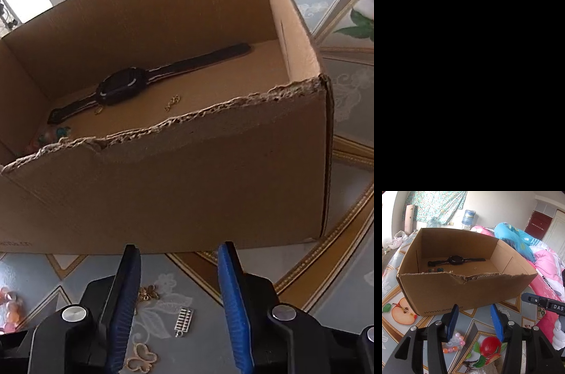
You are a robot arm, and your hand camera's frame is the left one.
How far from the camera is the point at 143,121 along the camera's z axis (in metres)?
0.266

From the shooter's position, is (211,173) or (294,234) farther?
(294,234)

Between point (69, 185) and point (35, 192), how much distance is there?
2.1 cm

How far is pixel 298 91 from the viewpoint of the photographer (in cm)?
8.0

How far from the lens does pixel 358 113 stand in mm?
191

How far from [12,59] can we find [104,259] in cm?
25.2

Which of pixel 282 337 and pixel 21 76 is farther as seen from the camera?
pixel 21 76

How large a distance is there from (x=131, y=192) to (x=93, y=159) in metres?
0.024

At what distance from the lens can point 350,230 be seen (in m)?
0.157

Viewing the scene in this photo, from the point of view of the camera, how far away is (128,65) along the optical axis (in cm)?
31.9

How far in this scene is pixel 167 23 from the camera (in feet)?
0.906

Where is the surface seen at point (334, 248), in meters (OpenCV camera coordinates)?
(0.080, 0.034, 0.157)

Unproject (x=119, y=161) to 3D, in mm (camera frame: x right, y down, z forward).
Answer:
(-24, -9, 110)

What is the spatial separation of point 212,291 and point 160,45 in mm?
242

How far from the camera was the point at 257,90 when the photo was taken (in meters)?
0.240

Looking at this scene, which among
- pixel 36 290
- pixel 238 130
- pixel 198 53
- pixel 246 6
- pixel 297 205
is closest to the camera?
pixel 238 130

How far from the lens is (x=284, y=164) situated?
107mm

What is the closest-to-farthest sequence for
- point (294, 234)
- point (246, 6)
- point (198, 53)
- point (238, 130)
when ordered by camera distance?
point (238, 130) → point (294, 234) → point (246, 6) → point (198, 53)

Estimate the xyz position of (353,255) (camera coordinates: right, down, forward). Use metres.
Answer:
(0.089, 0.037, 0.150)

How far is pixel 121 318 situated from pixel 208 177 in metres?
0.059

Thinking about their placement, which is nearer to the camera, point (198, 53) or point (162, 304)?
point (162, 304)

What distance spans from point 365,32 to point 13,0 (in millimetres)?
1854

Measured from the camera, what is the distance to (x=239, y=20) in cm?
26.7
